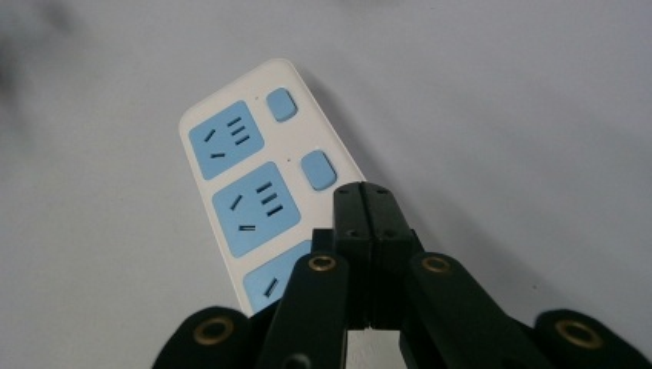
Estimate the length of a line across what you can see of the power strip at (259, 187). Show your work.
True span ≈ 6.9 cm
Endpoints: (209, 219), (338, 138)
Span in the image = √((338 - 209)² + (219 - 138)²) = 152 px
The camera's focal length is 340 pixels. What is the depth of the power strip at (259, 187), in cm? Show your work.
Depth = focal length × true span / span in the image = 340 × 6.9 / 152 = 15.4 cm
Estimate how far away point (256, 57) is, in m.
0.22
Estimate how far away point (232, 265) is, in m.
0.14
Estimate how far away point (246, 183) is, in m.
0.15
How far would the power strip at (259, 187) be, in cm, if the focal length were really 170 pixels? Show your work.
Depth = focal length × true span / span in the image = 170 × 6.9 / 152 = 7.7 cm
